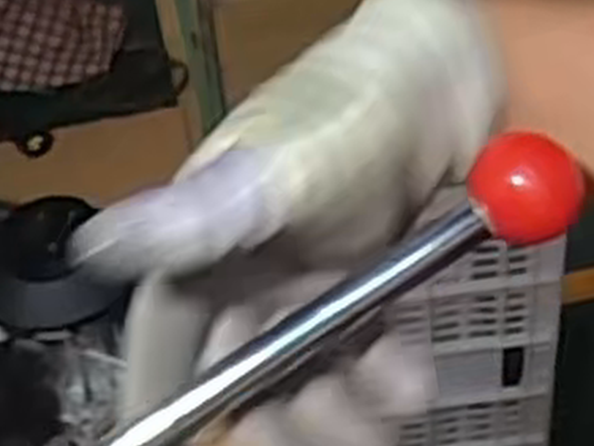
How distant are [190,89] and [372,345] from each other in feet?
2.54

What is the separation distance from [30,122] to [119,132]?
9.6 cm

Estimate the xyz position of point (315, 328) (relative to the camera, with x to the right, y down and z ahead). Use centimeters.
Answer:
(0.6, 3.1, 35.7)

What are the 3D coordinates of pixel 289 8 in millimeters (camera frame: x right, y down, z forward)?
(-6, -179, 972)

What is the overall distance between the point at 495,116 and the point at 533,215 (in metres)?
0.04

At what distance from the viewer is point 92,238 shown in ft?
1.06

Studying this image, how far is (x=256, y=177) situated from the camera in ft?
1.09

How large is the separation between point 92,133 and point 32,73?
0.10 metres

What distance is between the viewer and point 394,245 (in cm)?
37.7

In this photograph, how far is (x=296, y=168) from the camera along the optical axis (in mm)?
333

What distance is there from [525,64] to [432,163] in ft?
0.14

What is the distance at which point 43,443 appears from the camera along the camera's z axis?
794 mm

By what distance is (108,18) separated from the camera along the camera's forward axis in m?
1.17

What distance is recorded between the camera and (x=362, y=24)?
14.47 inches

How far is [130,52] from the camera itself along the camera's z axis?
1157 mm

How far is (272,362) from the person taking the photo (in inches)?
14.00

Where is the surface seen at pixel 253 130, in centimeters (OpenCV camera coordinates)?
(-1.3, -2.7, 34.6)
